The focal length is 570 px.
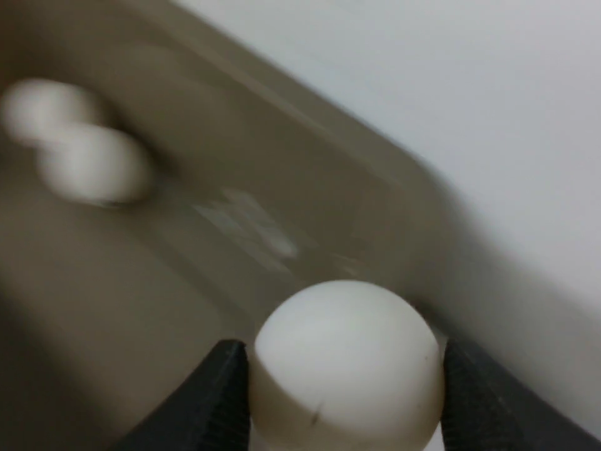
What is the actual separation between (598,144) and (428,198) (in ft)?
0.173

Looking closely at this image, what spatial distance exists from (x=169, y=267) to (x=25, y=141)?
123 millimetres

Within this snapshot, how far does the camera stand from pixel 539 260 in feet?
0.622

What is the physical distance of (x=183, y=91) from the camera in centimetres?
25.5

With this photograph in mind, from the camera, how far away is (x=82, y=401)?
0.241m

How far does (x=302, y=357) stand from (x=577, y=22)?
9.8 cm

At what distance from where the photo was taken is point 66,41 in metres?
0.322

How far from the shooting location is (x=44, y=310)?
0.267 m

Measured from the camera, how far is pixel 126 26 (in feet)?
0.851

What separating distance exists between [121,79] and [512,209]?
0.208m

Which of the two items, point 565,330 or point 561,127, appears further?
point 565,330

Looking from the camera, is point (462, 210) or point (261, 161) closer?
point (462, 210)

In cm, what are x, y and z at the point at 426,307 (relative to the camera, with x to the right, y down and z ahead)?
(6.1, 4.0, 27.0)

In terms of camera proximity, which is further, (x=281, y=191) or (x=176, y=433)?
(x=281, y=191)

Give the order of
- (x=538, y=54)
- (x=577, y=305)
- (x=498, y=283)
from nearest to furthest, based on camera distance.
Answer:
(x=538, y=54) → (x=577, y=305) → (x=498, y=283)

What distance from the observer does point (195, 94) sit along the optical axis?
249 millimetres

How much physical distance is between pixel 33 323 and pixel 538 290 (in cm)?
21.6

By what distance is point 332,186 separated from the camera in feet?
0.693

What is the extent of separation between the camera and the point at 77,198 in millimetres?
303

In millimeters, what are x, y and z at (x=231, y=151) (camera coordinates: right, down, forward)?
(-30, -33, 255)

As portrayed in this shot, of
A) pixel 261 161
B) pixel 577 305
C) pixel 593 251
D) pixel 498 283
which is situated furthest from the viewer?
pixel 261 161

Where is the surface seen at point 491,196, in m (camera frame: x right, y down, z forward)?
(0.064, -0.010, 0.188)

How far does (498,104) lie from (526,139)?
0.043ft
